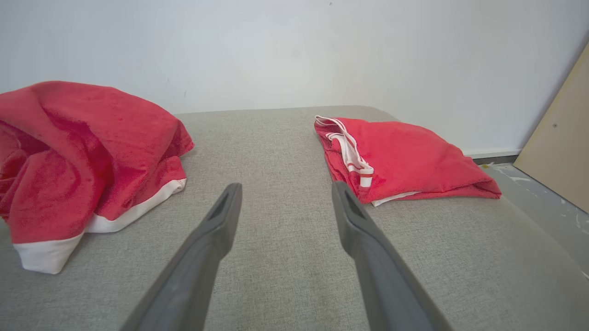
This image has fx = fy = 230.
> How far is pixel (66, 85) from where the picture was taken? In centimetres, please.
19.4
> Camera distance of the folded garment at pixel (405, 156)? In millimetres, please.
273
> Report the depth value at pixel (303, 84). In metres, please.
0.631
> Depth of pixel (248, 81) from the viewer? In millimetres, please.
604
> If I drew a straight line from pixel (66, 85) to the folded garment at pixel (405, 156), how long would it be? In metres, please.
0.351
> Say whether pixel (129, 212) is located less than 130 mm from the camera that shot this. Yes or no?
No.
